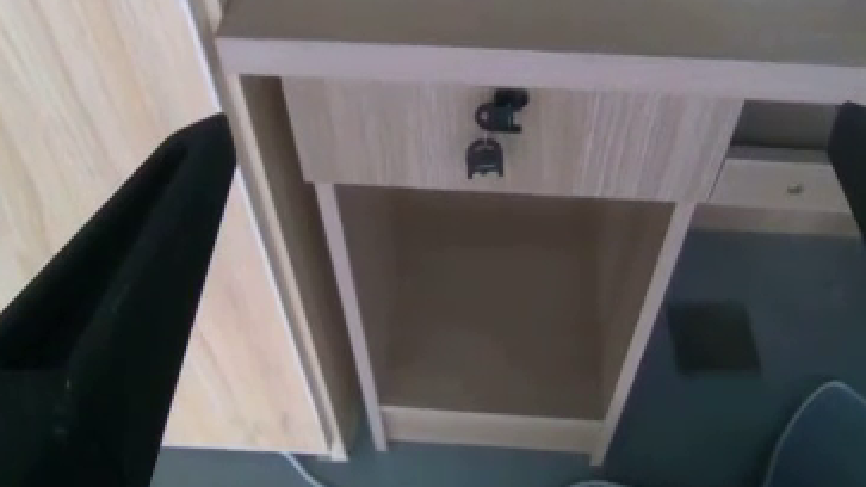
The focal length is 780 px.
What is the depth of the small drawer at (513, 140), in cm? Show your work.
Real span ≈ 29.0 cm
Edge pixels: (294, 130), (723, 150)
Span in the image = sqrt((723 - 294)^2 + (150 - 130)^2) = 429 px
Distance from the camera = focal length * real span / span in the image = 780 * 29.0 / 429 = 52.7 cm
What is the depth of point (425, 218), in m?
1.08
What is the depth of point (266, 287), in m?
0.66
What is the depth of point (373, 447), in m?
1.01
